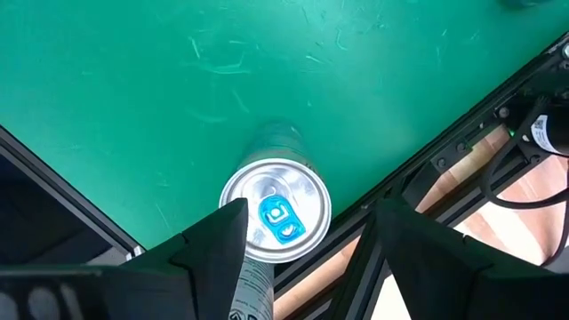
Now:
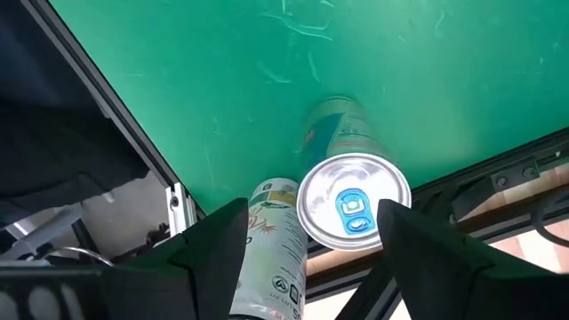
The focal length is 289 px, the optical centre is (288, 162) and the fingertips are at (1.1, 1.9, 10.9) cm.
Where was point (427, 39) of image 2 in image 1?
[334, 54]
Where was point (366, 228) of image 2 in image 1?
[298, 234]
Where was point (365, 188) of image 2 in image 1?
[284, 193]
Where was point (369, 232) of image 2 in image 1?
[302, 237]
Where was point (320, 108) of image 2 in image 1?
[255, 135]
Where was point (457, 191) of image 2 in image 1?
[404, 182]
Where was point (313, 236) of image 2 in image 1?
[248, 254]
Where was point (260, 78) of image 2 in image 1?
[193, 123]
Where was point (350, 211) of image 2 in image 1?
[276, 219]
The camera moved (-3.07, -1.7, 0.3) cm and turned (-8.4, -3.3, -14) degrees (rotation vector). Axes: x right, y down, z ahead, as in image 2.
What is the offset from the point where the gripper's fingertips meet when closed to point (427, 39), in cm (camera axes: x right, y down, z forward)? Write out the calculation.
In image 1: (334, 54)
Lens distortion: small
Corrected for the turn = (334, 54) rotated by (8.4, 3.3, 14) degrees = (387, 19)
Shift in x = 387 - 427 = -40 px
Pixels from centre = 387 - 288 = 99 px
Depth = (focal length * move right - pixels from centre * move ahead) / shift = (289 * (-3.07) - 99 * 0.3) / (-40) = (-887.23 - 29.7) / (-40) = -916.93 / (-40) = 22.9 cm
Right of the camera = (x - centre x) * depth / focal length = (427 - 288) * 22.9 / 289 = 11.0 cm
Down from the camera = (y - centre y) * depth / focal length = (39 - 162) * 22.9 / 289 = -9.7 cm
From the fingertips = (right, down, depth) - fingertips = (11.0, -9.7, 22.9) - (1.1, 1.9, 10.9) = (9.9, -11.6, 12.0) cm
Between the fingers? no
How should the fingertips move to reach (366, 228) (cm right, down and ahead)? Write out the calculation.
In image 1: (298, 234)
Lens distortion: small
Corrected for the turn = (298, 234) rotated by (8.4, 3.3, 14) degrees = (302, 193)
Shift in x = 302 - 366 = -64 px
Pixels from centre = 302 - 288 = 14 px
Depth = (focal length * move right - pixels from centre * move ahead) / shift = (289 * (-3.07) - 14 * 0.3) / (-64) = (-887.23 - 4.2) / (-64) = -891.43 / (-64) = 13.9 cm
Right of the camera = (x - centre x) * depth / focal length = (366 - 288) * 13.9 / 289 = 3.8 cm
Down from the camera = (y - centre y) * depth / focal length = (228 - 162) * 13.9 / 289 = 3.2 cm
From the fingertips = (right, down, depth) - fingertips = (3.8, 3.2, 13.9) - (1.1, 1.9, 10.9) = (2.7, 1.3, 3.0) cm
Between the fingers? no
